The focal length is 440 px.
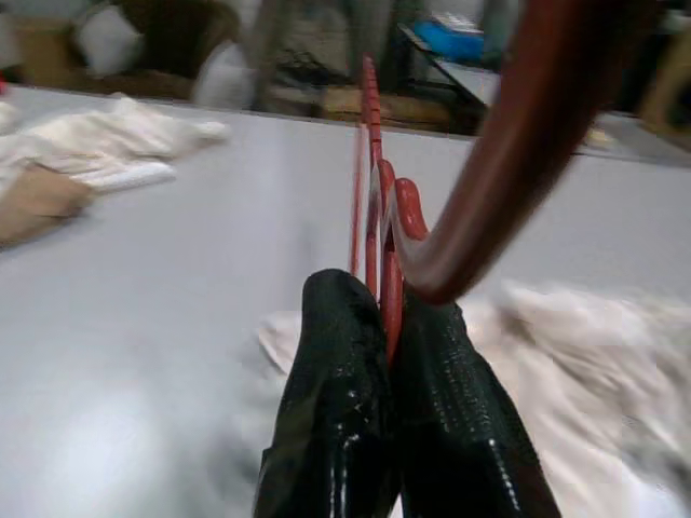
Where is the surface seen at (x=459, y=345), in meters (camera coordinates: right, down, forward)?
(0.017, 0.014, 0.066)

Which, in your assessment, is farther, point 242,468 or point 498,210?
point 242,468

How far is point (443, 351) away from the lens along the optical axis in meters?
0.065

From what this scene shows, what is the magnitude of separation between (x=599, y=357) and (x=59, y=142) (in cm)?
51.0

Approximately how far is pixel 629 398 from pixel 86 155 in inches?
19.63

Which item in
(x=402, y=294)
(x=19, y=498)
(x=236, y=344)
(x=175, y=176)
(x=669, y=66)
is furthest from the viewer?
(x=669, y=66)

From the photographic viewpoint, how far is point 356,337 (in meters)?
0.067

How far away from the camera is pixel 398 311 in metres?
0.076

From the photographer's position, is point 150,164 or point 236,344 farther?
point 150,164

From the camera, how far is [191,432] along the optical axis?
223mm

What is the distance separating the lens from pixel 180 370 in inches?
9.97

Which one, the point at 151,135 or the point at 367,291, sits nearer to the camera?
the point at 367,291

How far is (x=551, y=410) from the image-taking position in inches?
9.51

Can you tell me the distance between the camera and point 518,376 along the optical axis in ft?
0.854

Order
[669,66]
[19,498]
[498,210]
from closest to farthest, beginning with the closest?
[498,210] < [19,498] < [669,66]

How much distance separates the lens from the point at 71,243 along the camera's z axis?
33.5 cm

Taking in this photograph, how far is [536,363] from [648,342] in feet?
0.238

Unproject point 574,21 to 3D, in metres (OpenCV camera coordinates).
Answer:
(0.020, -0.020, 0.038)

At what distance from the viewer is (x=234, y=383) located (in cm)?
25.0

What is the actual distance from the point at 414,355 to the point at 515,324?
257 mm

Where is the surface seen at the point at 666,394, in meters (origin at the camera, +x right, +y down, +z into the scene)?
(0.188, 0.080, 0.256)

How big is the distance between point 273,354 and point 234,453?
0.062 metres

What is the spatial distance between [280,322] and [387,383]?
0.226 m
